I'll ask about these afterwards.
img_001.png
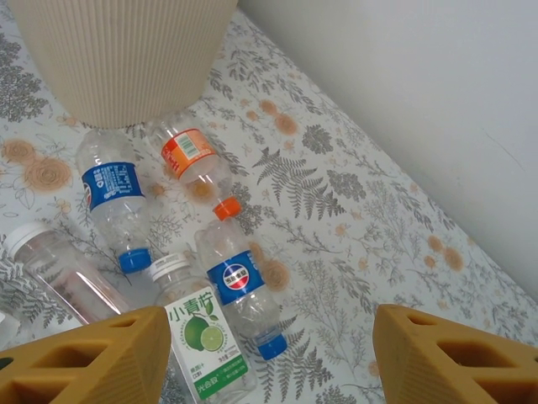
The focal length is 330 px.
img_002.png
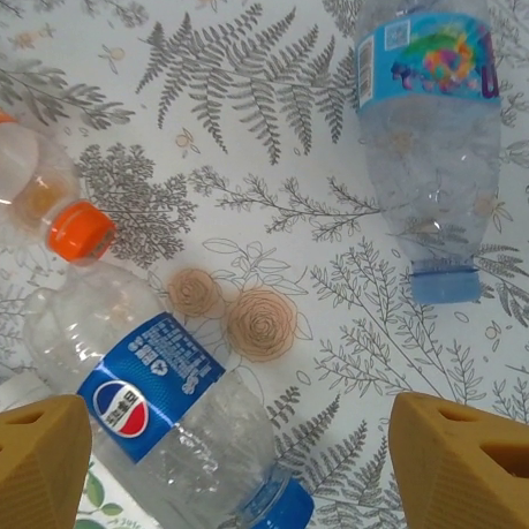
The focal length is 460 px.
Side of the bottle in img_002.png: right.
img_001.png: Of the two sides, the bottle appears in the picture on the left.
